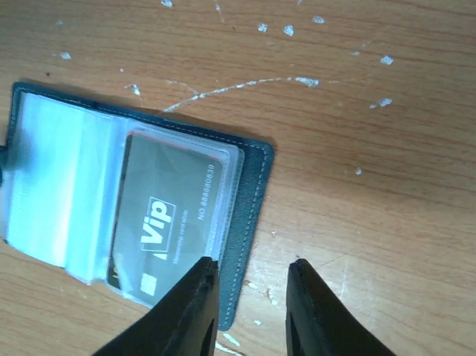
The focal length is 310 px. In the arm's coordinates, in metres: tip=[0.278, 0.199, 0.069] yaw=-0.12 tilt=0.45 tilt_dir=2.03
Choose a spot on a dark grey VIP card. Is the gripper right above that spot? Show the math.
Dark grey VIP card: at (170, 182)
Spot straight below the gripper: (287, 219)
Offset right in the picture ≈ -0.054 m
Offset up in the picture ≈ 0.020 m
Picture right, in the arm's axes = (cos(yaw), sin(yaw)) = (cos(-0.12), sin(-0.12)) = (0.993, -0.120)
Picture up, in the arm's axes = (-sin(yaw), cos(yaw)) = (0.120, 0.993)
Move = offset right × picture right + offset up × picture up = -0.054 × (0.993, -0.120) + 0.020 × (0.120, 0.993) = (-0.051, 0.026) m
Goal = tip + move = (0.278, 0.199) + (-0.051, 0.026) = (0.227, 0.225) m
Distance to move = √((-0.051)² + 0.026²) = 0.057 m
Lined up (within 0.02 m)? 0.057 ≥ 0.02, so no
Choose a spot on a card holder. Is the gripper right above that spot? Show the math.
Card holder: at (68, 145)
Spot straight below the gripper: (287, 219)
Offset right in the picture ≈ -0.118 m
Offset up in the picture ≈ 0.037 m
Picture right, in the arm's axes = (cos(yaw), sin(yaw)) = (cos(-0.12), sin(-0.12)) = (0.993, -0.120)
Picture up, in the arm's axes = (-sin(yaw), cos(yaw)) = (0.120, 0.993)
Move = offset right × picture right + offset up × picture up = -0.118 × (0.993, -0.120) + 0.037 × (0.120, 0.993) = (-0.113, 0.051) m
Goal = tip + move = (0.278, 0.199) + (-0.113, 0.051) = (0.165, 0.250) m
Distance to move = √((-0.113)² + 0.051²) = 0.124 m
Lined up (within 0.02 m)? 0.124 ≥ 0.02, so no
